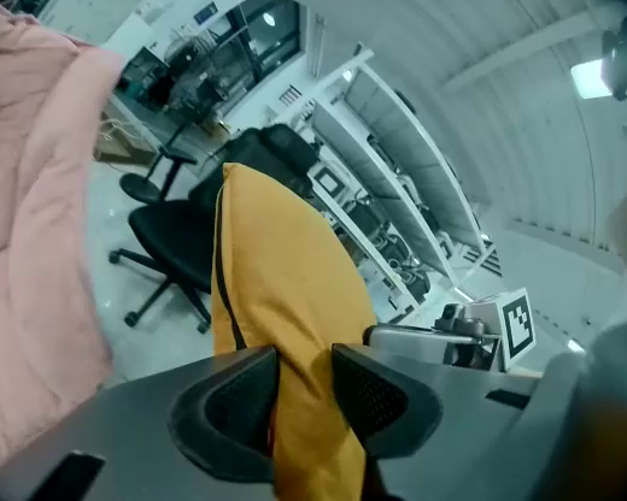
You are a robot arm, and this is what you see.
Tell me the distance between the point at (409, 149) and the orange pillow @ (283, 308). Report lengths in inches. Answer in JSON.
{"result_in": 67.2}
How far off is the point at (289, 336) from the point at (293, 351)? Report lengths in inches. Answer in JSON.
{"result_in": 0.3}
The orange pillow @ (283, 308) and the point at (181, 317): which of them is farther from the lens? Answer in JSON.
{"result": "point at (181, 317)"}
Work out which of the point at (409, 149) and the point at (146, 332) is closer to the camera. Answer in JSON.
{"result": "point at (146, 332)"}
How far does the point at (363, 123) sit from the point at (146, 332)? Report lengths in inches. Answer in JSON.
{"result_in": 87.0}
